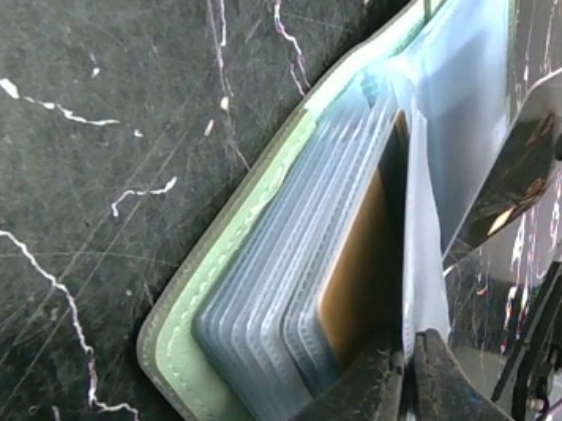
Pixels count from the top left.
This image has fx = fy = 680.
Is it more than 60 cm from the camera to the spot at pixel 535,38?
Nope.
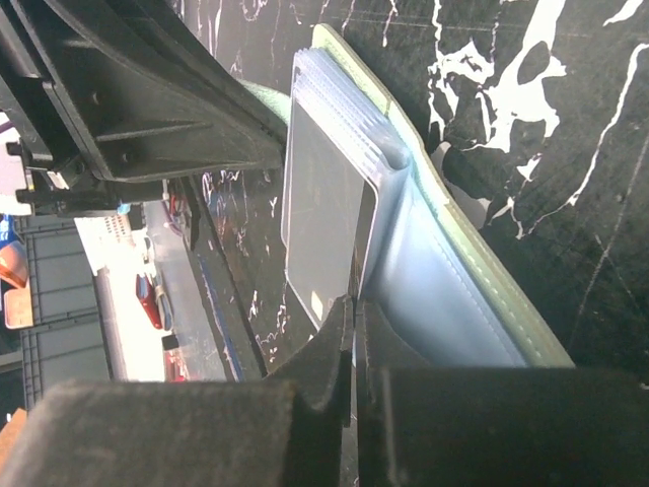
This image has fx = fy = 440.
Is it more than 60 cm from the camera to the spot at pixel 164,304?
Yep.
